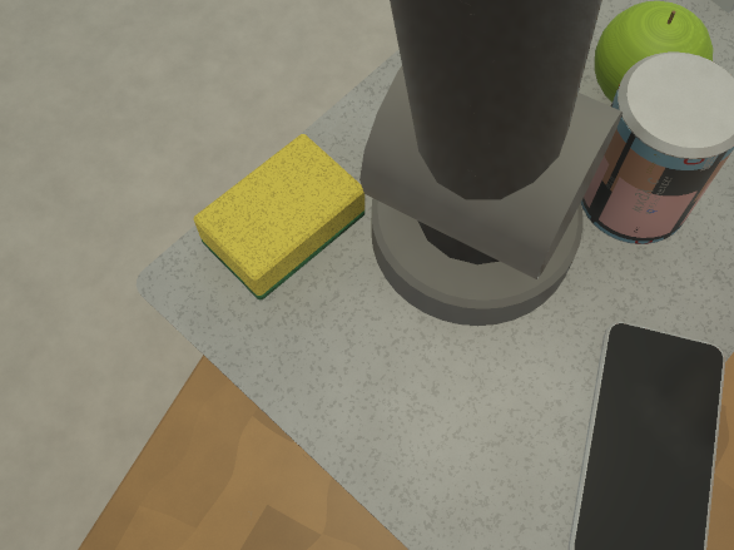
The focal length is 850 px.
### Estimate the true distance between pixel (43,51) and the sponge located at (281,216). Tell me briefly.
The distance of pixel (43,51) from the sponge located at (281,216) is about 129.1 cm.

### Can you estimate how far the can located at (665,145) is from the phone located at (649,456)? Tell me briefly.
Going straight from the phone located at (649,456) to the can located at (665,145) covers 17.9 cm.

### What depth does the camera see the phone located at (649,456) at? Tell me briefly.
The phone located at (649,456) has a depth from the camera of 49.6 cm.

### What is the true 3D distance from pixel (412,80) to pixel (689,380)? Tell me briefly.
The actual distance between pixel (412,80) and pixel (689,380) is close to 28.2 cm.

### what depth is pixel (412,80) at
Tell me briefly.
The distance from the camera to pixel (412,80) is 34.9 cm.

